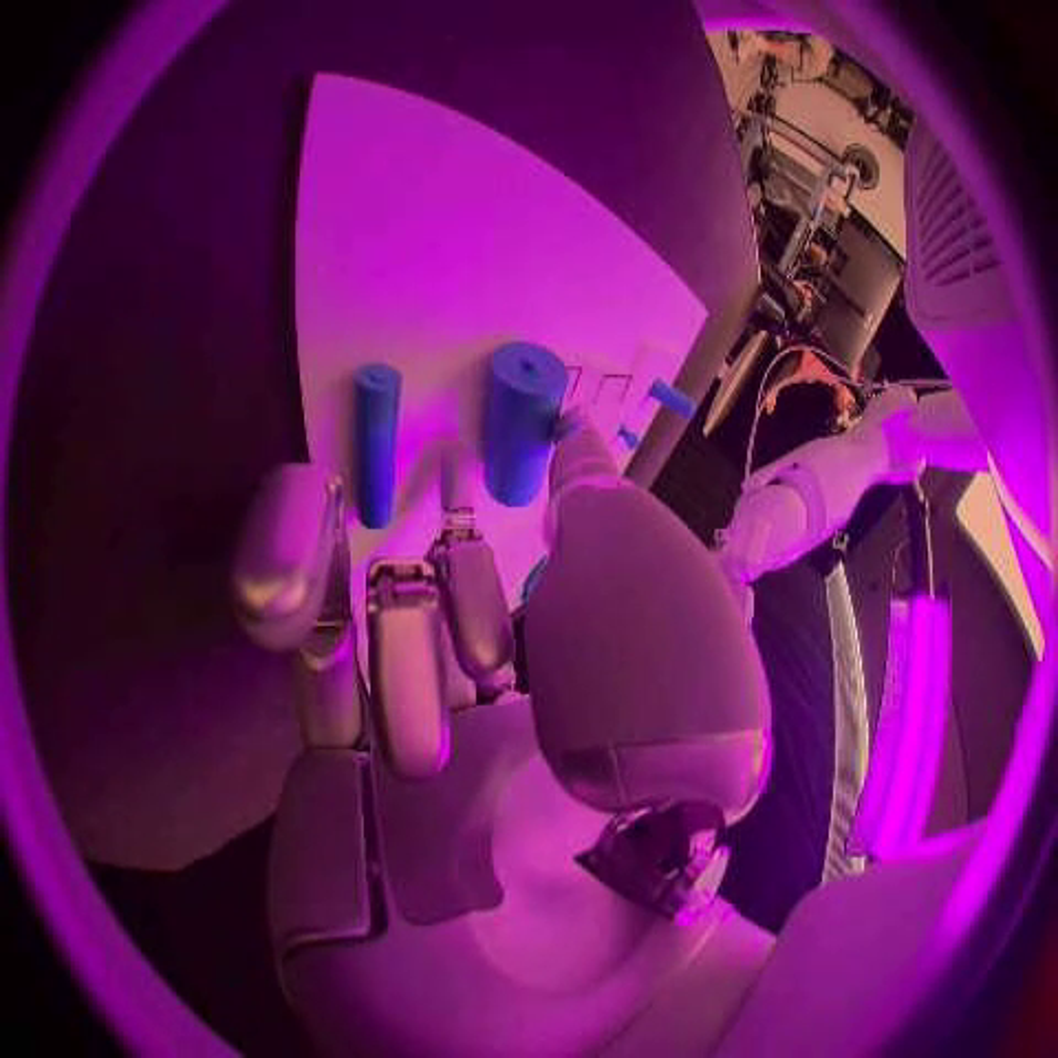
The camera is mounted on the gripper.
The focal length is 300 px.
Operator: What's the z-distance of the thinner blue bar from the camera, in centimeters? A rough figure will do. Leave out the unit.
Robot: 9
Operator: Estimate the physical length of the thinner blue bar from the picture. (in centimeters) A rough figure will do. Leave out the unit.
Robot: 5
